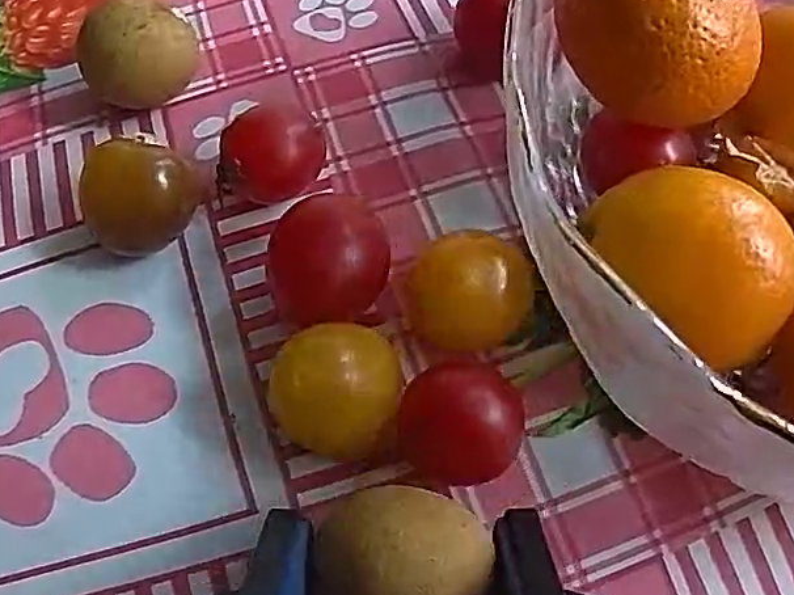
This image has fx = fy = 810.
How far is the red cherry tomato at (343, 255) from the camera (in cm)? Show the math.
Actual size ~ 2.1 cm
Opposite edges: (267, 265), (389, 250)
Size in pixels = sqrt((389 - 267)**2 + (265 - 250)**2) = 123 px
Depth = focal length * actual size / size in pixels = 810 * 2.1 / 123 = 13.8 cm
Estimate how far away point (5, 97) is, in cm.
16.9
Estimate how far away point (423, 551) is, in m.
0.108
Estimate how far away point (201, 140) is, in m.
0.164
